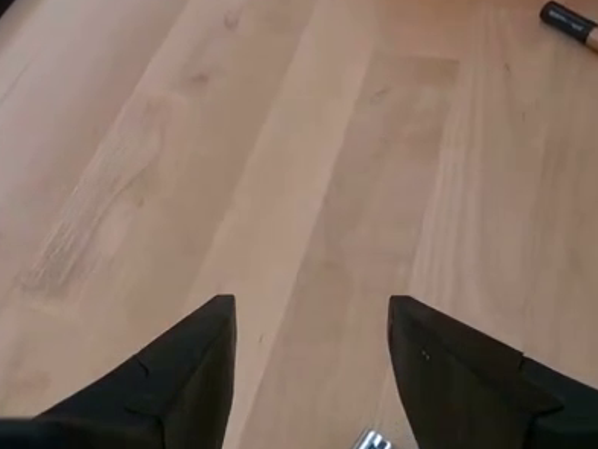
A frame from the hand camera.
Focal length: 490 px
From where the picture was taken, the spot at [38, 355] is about 223 millimeters away.
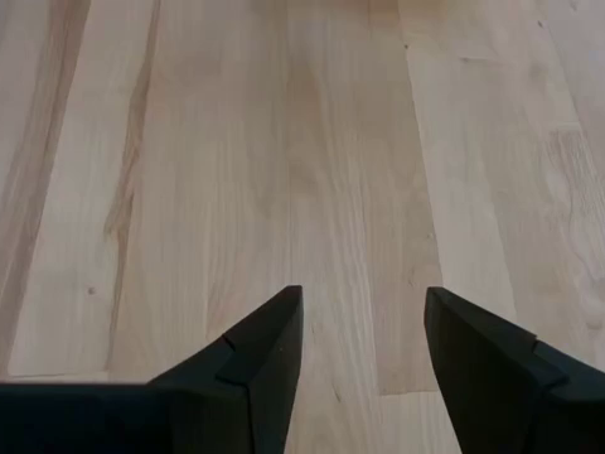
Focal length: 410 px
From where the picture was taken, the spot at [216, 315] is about 228 millimeters away.
